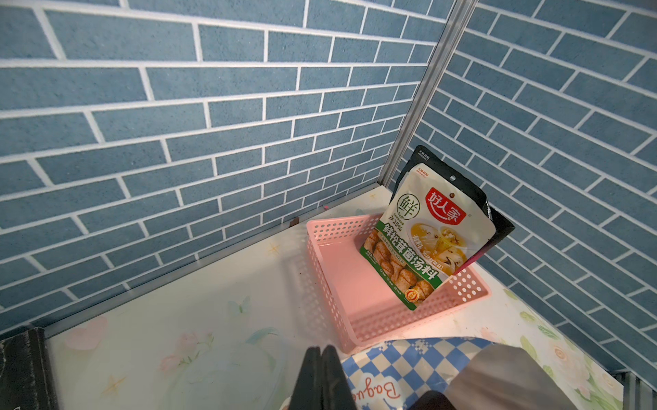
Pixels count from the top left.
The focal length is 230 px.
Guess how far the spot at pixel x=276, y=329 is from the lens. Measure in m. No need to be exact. 0.42 meters.
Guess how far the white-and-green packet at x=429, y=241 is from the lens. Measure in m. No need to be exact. 0.43 meters.
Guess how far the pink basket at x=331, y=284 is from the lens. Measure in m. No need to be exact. 0.41 meters.
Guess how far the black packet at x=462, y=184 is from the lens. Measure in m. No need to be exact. 0.38 meters.
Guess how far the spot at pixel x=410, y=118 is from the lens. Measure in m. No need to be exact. 0.66 meters.
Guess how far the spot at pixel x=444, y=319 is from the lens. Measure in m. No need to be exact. 0.52 meters.
